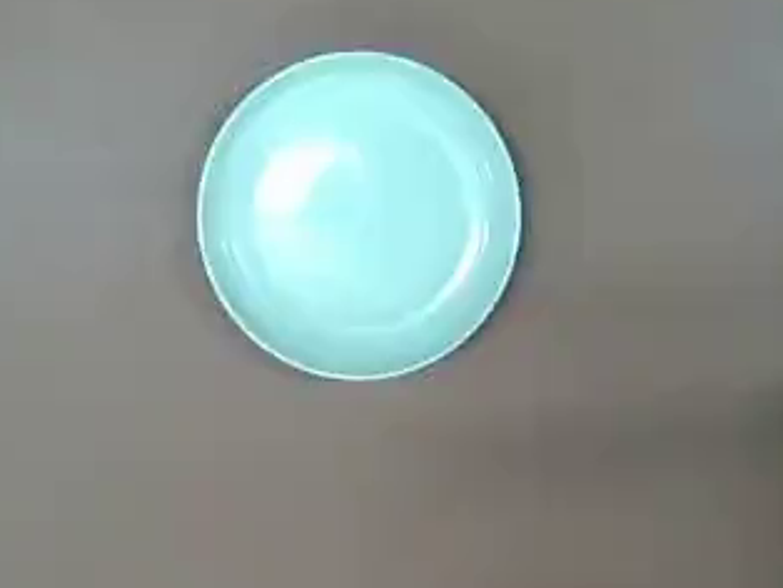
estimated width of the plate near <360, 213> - 0.20 metres
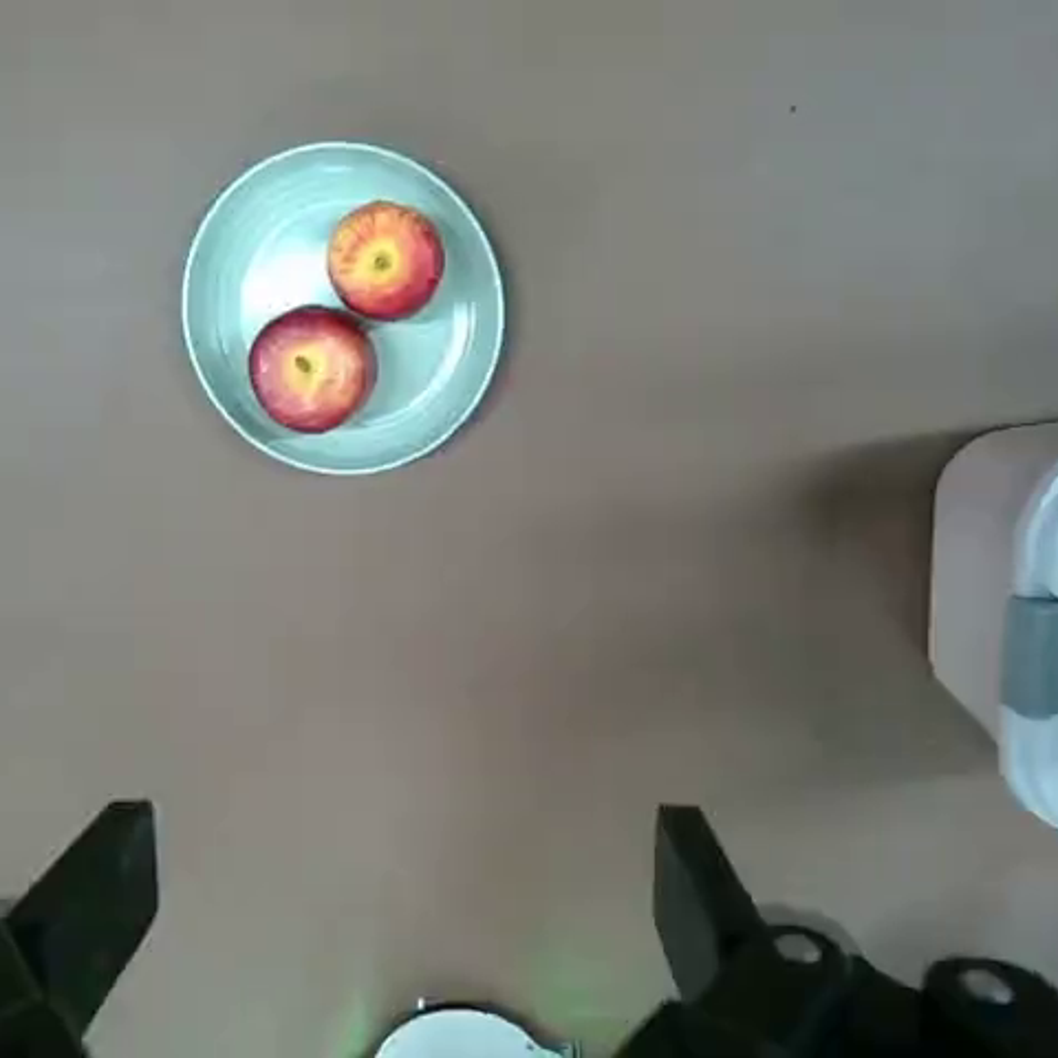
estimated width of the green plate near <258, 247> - 0.20 metres
